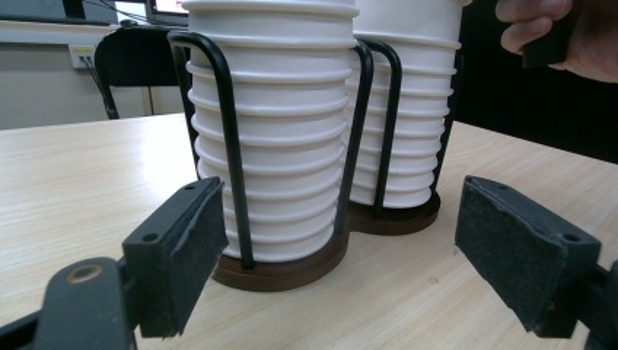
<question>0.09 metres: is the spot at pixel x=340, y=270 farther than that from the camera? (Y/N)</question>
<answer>Y.</answer>
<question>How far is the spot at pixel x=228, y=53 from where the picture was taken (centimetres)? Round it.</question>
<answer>Around 13 centimetres.</answer>
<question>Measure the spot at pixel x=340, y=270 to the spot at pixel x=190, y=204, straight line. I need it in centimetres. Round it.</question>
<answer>About 13 centimetres apart.</answer>
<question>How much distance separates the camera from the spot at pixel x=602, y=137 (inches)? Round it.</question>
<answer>It's about 24 inches away.</answer>
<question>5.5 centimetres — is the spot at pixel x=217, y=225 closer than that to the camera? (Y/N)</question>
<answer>N.</answer>
